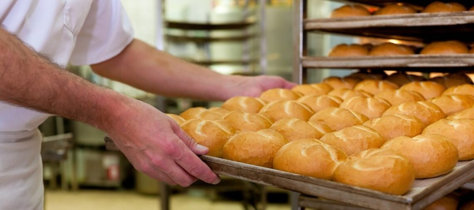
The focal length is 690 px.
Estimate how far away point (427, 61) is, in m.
1.254
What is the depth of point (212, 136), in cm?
102.1
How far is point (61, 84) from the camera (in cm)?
93.6
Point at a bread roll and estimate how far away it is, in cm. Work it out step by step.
Pixel: (376, 171)
Opposite edges: (336, 168), (413, 174)
Size in pixels = sqrt((413 - 336)^2 + (174 - 168)^2) = 77 px
Real size ≈ 9.5 cm
Depth = focal length * real size / size in pixels = 690 * 9.5 / 77 = 85.1 cm
